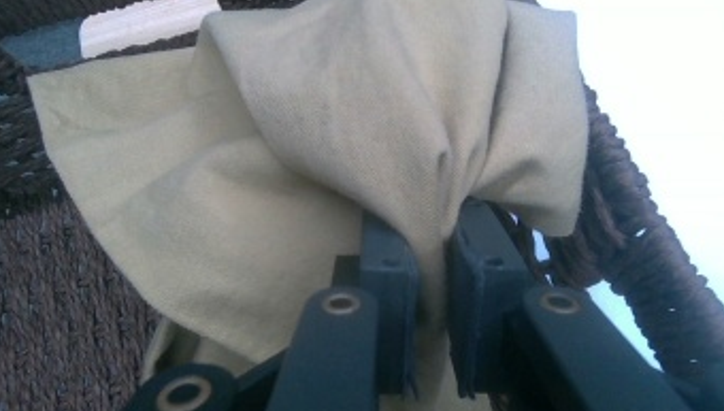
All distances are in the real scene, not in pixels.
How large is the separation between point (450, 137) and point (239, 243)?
0.05m

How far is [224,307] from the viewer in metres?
0.11

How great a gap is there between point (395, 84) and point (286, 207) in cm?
4.0

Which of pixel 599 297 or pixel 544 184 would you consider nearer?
pixel 544 184

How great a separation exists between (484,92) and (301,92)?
35 millimetres

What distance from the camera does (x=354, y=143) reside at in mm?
88

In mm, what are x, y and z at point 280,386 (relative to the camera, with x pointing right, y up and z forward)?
(-10, -22, 56)

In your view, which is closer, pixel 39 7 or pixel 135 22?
pixel 39 7

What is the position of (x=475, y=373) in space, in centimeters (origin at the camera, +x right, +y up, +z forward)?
(2.0, -2.9, 7.9)

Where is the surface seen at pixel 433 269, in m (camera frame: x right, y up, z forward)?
(0.014, -0.013, 0.091)

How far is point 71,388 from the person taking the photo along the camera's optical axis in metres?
0.20

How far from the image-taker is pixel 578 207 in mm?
110

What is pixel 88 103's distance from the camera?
0.14 m

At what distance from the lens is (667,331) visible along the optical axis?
110mm

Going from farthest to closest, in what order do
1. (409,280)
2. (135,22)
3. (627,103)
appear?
(135,22), (627,103), (409,280)

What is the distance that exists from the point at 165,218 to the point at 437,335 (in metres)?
0.07

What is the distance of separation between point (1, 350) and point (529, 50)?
0.804 feet

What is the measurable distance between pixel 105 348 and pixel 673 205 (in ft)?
0.92

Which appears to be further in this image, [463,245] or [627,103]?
[627,103]

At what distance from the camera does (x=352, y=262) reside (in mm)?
92

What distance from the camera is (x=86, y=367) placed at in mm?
203

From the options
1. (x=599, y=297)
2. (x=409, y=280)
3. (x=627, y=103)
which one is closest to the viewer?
(x=409, y=280)

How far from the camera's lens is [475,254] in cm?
8.0
